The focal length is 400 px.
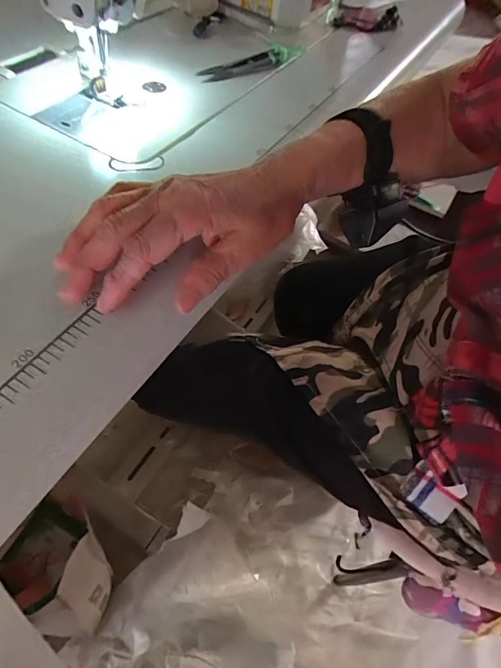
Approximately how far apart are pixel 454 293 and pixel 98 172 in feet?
0.982

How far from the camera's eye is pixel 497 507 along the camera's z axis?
231 mm

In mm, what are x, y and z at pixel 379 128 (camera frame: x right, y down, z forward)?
(97, -154, 304)

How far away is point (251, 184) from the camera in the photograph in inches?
9.79

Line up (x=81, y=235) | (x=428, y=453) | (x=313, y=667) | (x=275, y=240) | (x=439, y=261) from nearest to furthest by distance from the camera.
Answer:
(x=81, y=235), (x=275, y=240), (x=428, y=453), (x=439, y=261), (x=313, y=667)

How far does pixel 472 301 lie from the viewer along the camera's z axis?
0.952ft

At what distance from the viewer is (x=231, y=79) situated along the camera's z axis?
1.231ft

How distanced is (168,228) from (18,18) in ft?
0.947

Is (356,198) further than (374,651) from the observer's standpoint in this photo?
No

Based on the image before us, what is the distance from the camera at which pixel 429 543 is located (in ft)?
1.200

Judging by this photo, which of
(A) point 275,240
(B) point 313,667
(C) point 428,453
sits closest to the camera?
(A) point 275,240

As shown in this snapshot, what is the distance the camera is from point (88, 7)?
11.13 inches

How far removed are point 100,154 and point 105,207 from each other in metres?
0.108

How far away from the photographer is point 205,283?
0.244 m

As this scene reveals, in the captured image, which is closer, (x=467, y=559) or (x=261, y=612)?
(x=467, y=559)

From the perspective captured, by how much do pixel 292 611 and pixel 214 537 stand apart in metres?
0.184

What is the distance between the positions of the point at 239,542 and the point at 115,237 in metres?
0.703

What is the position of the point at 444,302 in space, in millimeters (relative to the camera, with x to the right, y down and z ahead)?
(179, -29, 374)

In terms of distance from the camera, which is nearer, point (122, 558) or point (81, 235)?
point (81, 235)

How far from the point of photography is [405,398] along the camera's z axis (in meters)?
0.374

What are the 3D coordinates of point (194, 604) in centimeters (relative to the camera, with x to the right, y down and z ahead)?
(-9.5, 45.5, 68.2)

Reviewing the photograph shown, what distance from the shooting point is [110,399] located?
23.5 cm

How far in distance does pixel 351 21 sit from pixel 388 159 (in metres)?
0.274
